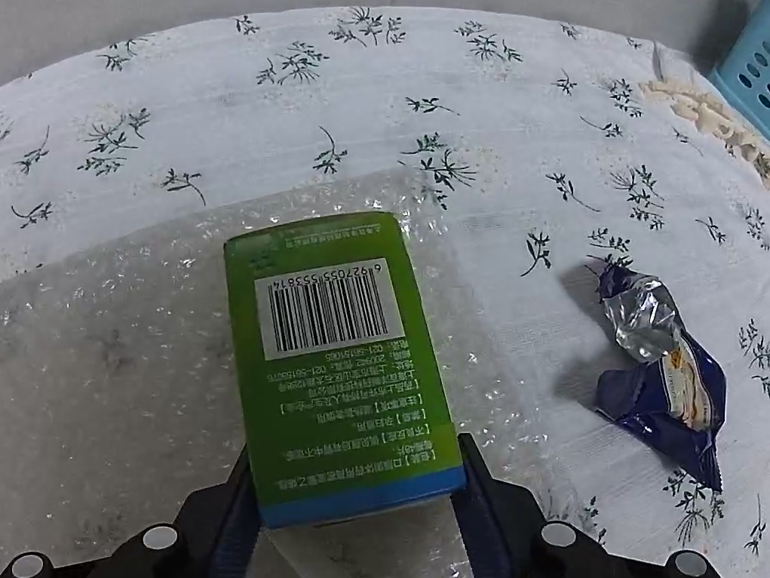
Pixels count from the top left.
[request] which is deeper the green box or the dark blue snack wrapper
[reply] dark blue snack wrapper
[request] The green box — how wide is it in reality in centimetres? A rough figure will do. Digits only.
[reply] 5
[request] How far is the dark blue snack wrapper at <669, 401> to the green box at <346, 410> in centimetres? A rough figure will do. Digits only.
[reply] 12
